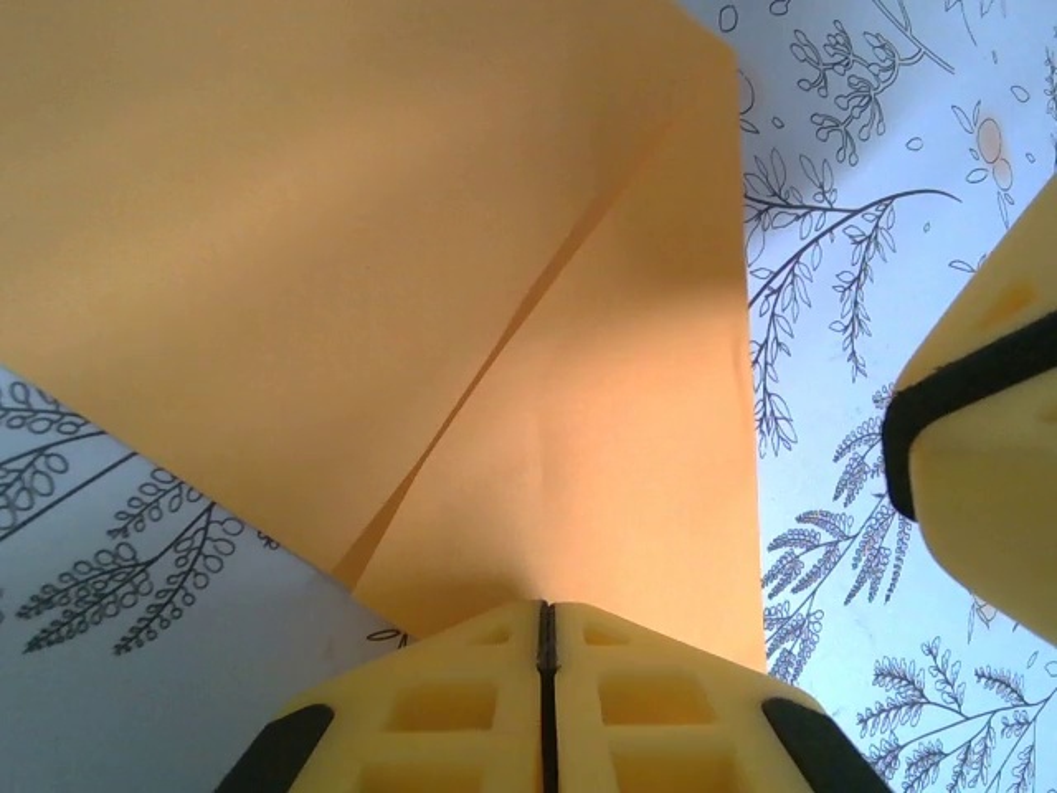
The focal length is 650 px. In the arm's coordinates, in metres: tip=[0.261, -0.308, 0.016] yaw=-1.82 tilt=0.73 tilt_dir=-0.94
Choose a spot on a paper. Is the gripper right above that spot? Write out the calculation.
Paper: pixel (360, 243)
Spot straight below the gripper: (536, 628)
Offset right in the image ~ -0.027 m
Offset up in the image ~ 0.054 m
Image right, in the arm's axes = (cos(yaw), sin(yaw)) = (cos(-1.82), sin(-1.82)) = (-0.247, -0.969)
Image up, in the arm's axes = (-sin(yaw), cos(yaw)) = (0.969, -0.247)
Move = offset right * image right + offset up * image up = -0.027 * (-0.247, -0.969) + 0.054 * (0.969, -0.247) = (0.059, 0.013) m
Goal = tip + move = (0.261, -0.308) + (0.059, 0.013) = (0.320, -0.295) m
Length of the move = sqrt(0.059**2 + 0.013**2) = 0.060 m
Lined up (within 0.02 m)? 0.060 >= 0.02, so no
